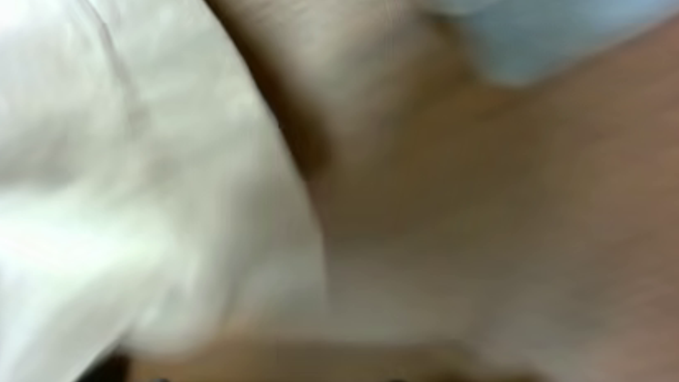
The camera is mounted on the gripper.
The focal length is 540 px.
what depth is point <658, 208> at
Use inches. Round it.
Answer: 6 in
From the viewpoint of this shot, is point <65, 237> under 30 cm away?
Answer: Yes
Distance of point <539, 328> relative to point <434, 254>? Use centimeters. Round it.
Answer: 4 cm
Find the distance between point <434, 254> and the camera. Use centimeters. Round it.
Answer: 17 cm
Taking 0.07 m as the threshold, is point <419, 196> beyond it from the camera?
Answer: Yes
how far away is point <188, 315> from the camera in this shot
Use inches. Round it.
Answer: 7 in
